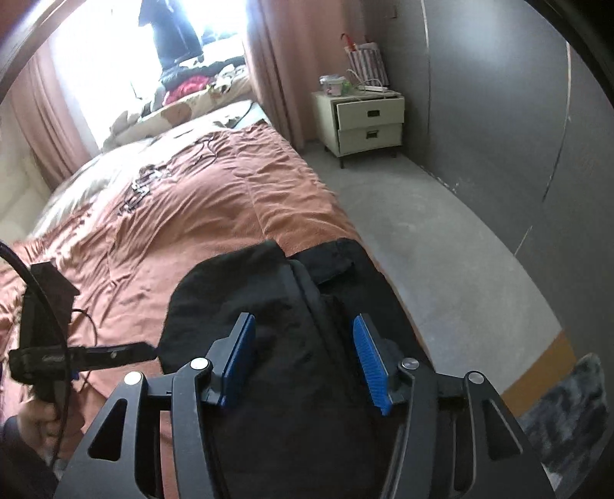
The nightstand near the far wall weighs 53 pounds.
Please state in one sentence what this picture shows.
The picture shows a bedroom viewed from a gripper-mounted camera, with dark fabric lying at the edge of a bed and a small nightstand in the background.
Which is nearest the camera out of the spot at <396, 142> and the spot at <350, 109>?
The spot at <350, 109>.
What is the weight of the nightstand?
The nightstand weighs 53 pounds.
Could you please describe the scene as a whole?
A bed with a pinkish-orange cover stands beside a bright window framed by pink curtains, and a black garment or cloth lies near the gripper's blue-tipped fingers. A small pale nightstand holding a few items stands near the far wall on a grey floor. At the left, a hand holds another dark device with a cable.
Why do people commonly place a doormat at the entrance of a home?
A doormat allows people to wipe dirt and moisture from their shoes before entering.
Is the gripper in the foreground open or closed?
The gripper is open.
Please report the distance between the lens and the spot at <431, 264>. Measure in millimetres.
863 mm.
